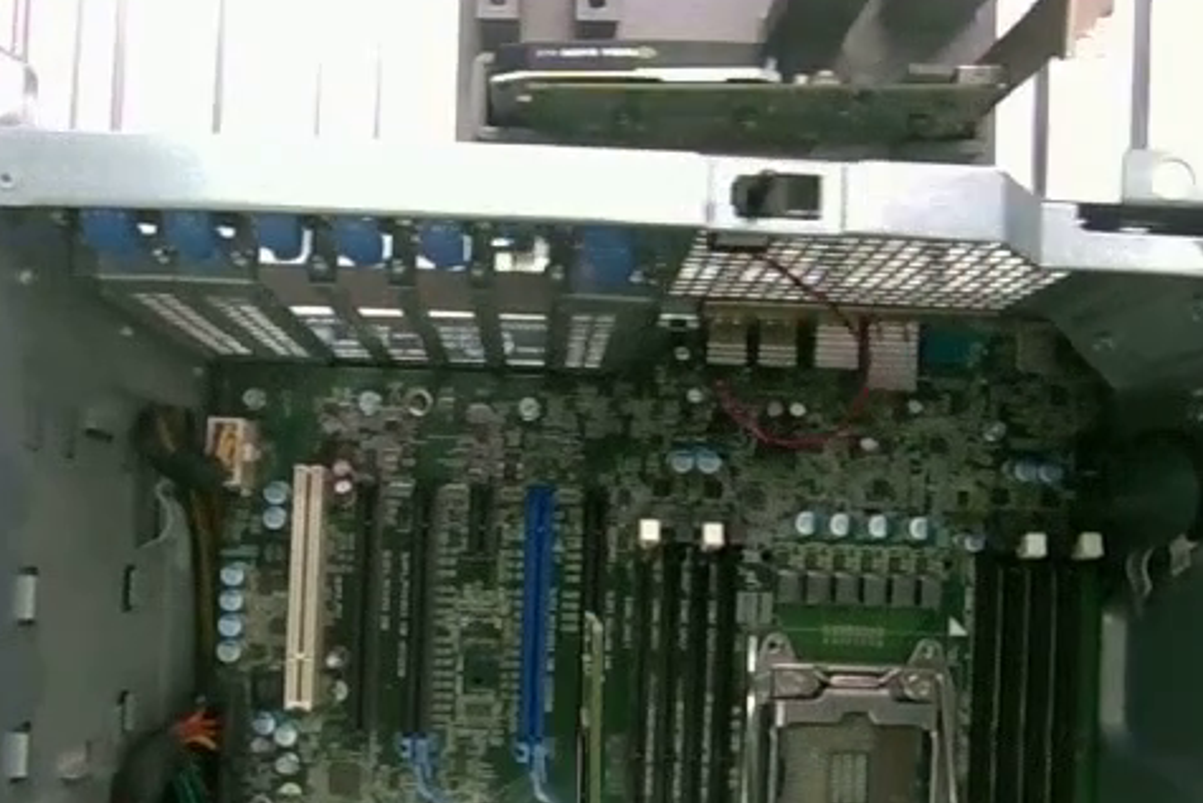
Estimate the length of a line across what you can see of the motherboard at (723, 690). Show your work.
Real size ≈ 31.7 cm
Edge pixels: (221, 681), (1092, 697)
Size in the image = √((1092 - 221)² + (697 - 681)²) = 871 px
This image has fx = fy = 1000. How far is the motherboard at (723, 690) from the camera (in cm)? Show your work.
Depth = focal length × real size / size in the image = 1000 × 31.7 / 871 = 36.4 cm
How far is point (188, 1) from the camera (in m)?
0.386
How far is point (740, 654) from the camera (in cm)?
36.2
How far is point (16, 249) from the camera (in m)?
0.231
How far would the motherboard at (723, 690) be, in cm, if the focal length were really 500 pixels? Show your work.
Depth = focal length × real size / size in the image = 500 × 31.7 / 871 = 18.2 cm
